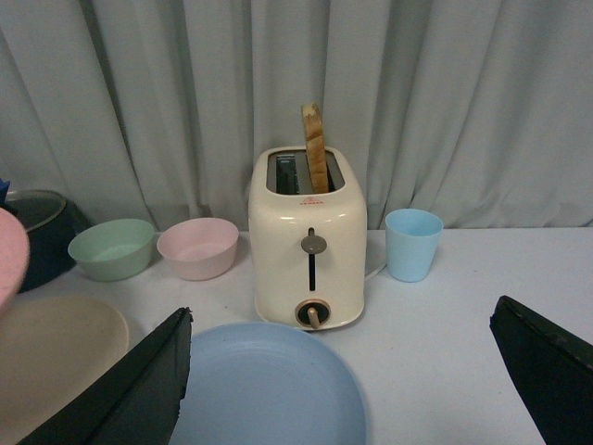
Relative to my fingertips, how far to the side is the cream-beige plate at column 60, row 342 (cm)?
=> From here, 28.4 centimetres to the left.
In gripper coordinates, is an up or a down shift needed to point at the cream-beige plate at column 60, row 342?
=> Go down.
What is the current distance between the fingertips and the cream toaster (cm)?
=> The gap is 25.4 centimetres.
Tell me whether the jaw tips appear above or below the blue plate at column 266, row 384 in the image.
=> The jaw tips appear above the blue plate at column 266, row 384 in the image.
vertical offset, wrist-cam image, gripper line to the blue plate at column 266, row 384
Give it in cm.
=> Offset is 25.3 centimetres down.
